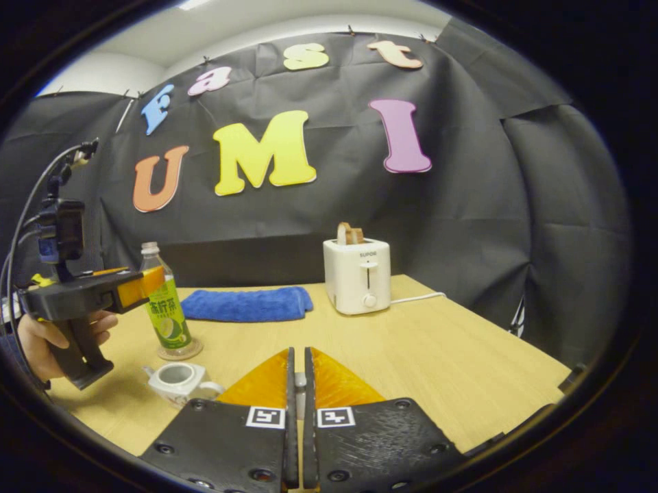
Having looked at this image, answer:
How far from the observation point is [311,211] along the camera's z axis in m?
0.675

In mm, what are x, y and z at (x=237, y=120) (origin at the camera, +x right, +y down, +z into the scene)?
(-307, -541, 663)

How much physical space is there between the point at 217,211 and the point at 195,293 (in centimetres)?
32.1

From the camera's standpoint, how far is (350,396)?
0.079 metres

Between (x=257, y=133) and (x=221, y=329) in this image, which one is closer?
(x=221, y=329)

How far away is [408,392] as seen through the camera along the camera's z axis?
8.05 inches

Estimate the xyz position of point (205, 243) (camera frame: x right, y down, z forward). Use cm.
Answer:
(-42.6, -2.1, 70.4)

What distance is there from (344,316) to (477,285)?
451mm

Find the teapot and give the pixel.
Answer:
[179,380]

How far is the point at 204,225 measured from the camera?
70.2 cm

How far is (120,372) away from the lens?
7.26 inches

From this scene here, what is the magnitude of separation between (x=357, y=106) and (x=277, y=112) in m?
0.271

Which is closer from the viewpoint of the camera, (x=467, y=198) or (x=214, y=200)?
(x=467, y=198)

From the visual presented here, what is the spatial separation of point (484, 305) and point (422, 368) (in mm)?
493

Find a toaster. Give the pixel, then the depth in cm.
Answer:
(357,274), 44.3 cm

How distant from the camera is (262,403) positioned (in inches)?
2.69

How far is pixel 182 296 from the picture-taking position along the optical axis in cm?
62.8

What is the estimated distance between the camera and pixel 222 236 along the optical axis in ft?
2.297

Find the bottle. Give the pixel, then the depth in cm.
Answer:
[166, 305], 25.9 cm

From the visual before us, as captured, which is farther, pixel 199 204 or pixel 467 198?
pixel 199 204

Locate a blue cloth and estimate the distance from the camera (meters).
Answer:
(247,305), 0.522 meters
